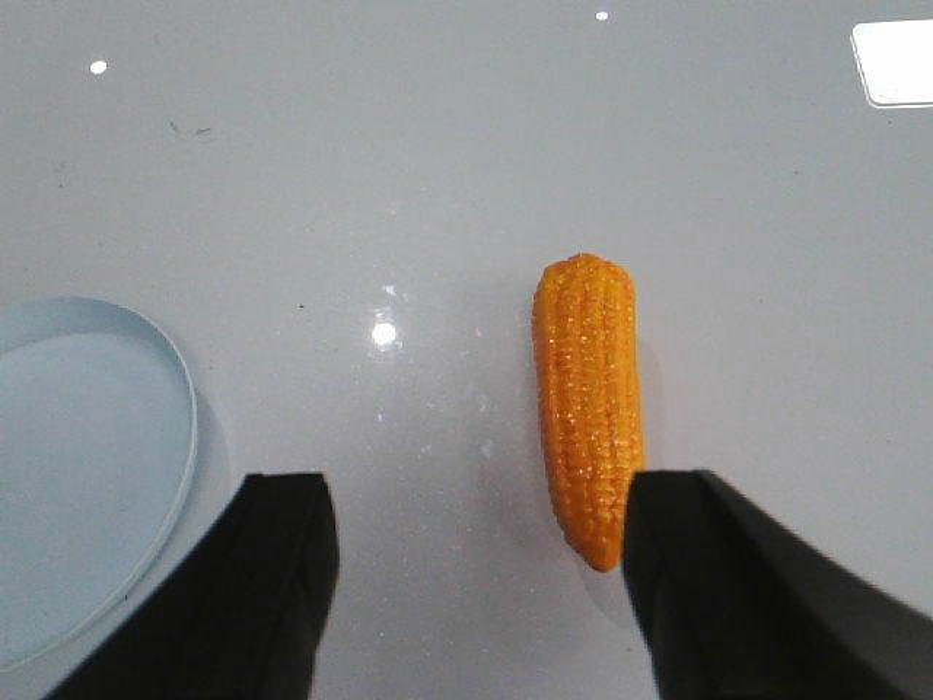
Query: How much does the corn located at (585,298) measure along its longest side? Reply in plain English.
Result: Measured along its longest side, the corn located at (585,298) is about 0.134 m.
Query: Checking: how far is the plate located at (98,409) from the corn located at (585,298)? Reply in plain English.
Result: Taking depth into account, the plate located at (98,409) and the corn located at (585,298) are 0.245 m apart.
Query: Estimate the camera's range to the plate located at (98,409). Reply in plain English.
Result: In camera coordinates, the plate located at (98,409) has a depth of 0.360 m.
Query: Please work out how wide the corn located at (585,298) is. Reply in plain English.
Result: Width-wise, the corn located at (585,298) comes in at 0.040 m.
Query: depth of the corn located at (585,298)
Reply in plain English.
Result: In this image, the depth of the corn located at (585,298) is roughly 0.308 m.
